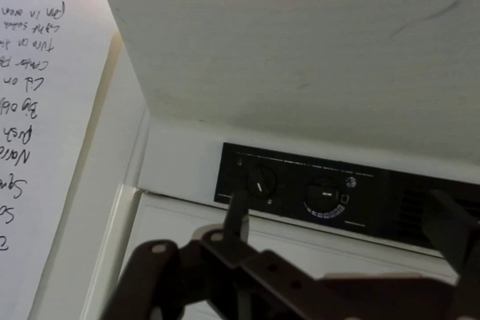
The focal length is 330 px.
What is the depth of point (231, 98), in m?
0.234
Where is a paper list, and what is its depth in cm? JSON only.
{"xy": [38, 133], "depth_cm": 33.9}
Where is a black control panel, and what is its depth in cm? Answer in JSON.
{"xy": [292, 178], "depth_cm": 25.4}
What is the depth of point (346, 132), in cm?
23.0
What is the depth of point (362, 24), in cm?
15.3
